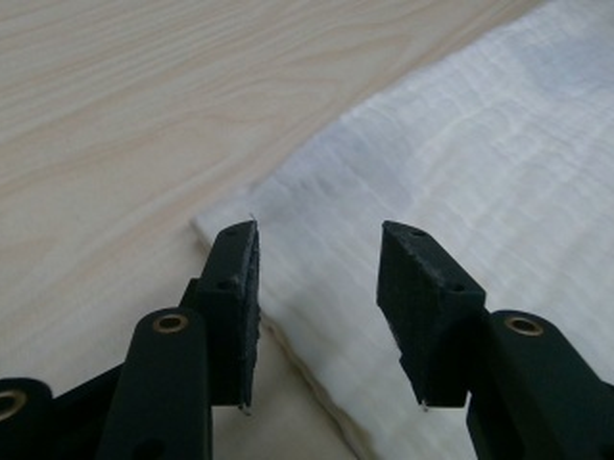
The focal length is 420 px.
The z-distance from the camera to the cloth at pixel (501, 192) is 0.177m.
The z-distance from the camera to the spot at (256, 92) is 0.191m.
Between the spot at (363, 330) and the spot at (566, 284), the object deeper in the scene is the spot at (566, 284).
